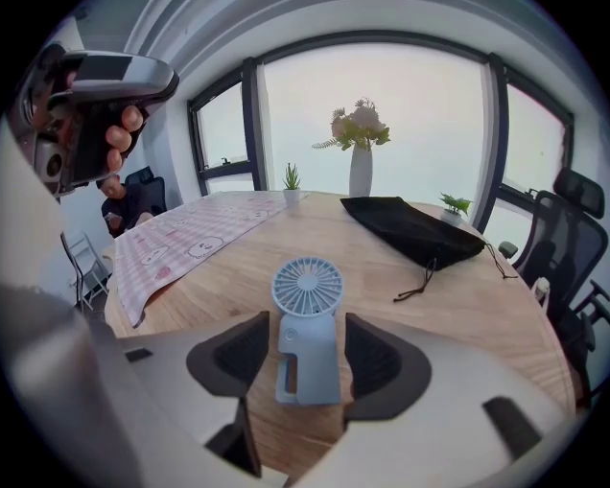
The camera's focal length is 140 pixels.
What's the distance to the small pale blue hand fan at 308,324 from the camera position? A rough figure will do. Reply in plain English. Its depth is about 11 centimeters.
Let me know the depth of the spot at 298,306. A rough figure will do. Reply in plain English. I'd say 12 centimeters.
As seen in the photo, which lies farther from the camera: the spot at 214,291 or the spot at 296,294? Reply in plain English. That would be the spot at 214,291.
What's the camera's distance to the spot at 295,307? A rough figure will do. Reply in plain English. It's roughly 12 centimeters from the lens.
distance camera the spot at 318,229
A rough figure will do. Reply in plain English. Depth: 33 centimeters.
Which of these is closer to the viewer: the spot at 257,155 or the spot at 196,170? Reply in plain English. The spot at 257,155 is closer.
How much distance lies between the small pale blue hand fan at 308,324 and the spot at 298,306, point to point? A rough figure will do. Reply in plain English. approx 2 centimeters
